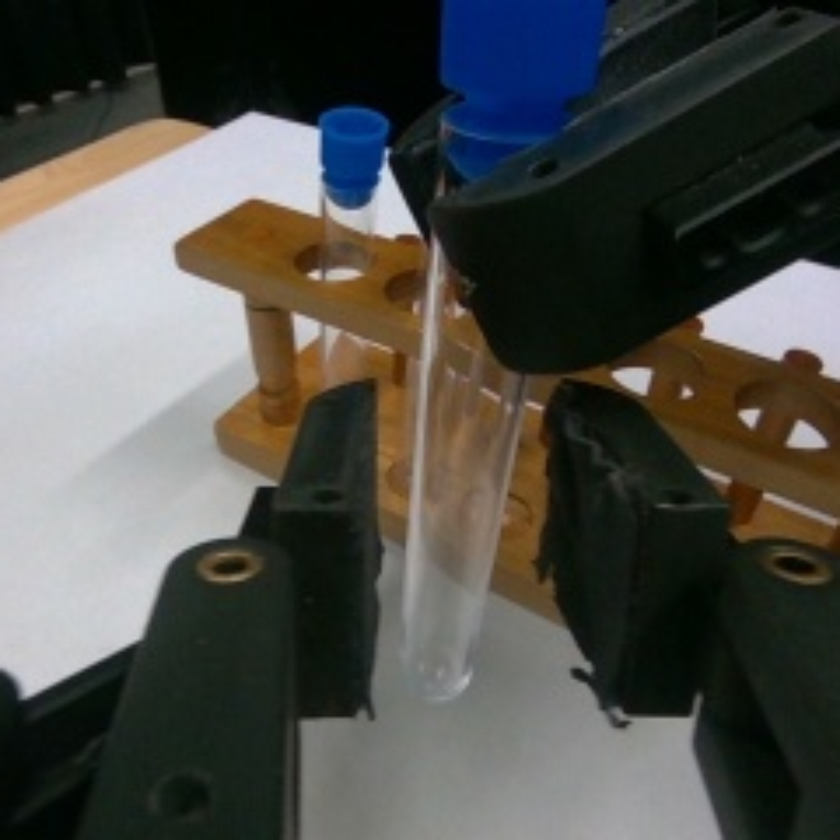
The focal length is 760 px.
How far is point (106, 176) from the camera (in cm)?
49.3
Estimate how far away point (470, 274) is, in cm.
8.0
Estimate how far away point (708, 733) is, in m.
0.075
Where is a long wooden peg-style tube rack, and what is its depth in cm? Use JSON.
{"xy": [764, 414], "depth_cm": 17.3}
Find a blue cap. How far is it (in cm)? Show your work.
Position in the image: (351, 127)
Endpoints: (353, 106), (353, 204)
Size in the image = 204 - 106 = 98 px
Real size: about 2.3 cm
Depth = focal length * real size / size in the image = 760 * 2.3 / 98 = 17.8 cm
